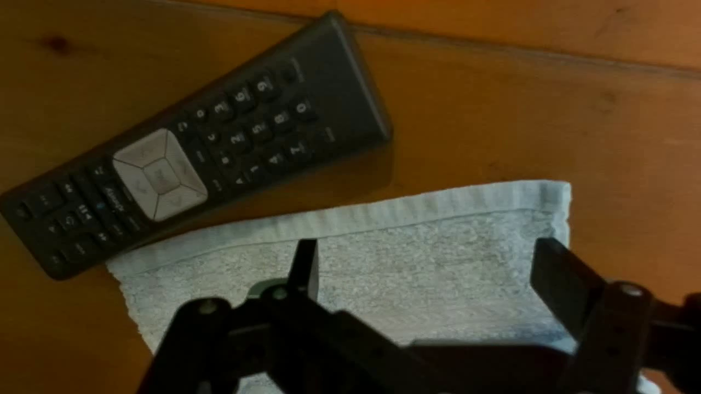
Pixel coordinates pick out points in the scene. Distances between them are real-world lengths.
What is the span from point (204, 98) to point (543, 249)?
14.1cm

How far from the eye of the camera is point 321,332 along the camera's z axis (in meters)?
0.091

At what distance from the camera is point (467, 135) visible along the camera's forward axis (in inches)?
6.68

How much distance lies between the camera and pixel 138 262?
0.716 ft

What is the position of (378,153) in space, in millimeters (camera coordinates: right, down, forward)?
(12, -20, 178)

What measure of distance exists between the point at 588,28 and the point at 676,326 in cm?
10.6

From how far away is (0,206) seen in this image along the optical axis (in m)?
0.191

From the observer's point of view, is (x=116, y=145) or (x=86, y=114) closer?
(x=116, y=145)

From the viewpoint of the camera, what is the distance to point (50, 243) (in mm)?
193

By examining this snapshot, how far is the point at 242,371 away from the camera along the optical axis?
0.112 m

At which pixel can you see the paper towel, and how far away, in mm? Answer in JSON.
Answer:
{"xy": [426, 273], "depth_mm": 193}

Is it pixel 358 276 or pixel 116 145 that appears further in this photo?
pixel 358 276

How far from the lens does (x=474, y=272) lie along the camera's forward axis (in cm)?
19.0

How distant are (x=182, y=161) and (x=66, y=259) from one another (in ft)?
0.292

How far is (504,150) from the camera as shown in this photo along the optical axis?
0.170 metres

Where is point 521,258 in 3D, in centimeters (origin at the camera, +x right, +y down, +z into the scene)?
(7.7, 2.7, 18.4)

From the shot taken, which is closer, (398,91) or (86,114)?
(398,91)

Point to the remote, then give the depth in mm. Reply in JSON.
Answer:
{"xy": [202, 148], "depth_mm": 159}

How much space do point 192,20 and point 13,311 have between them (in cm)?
21.9
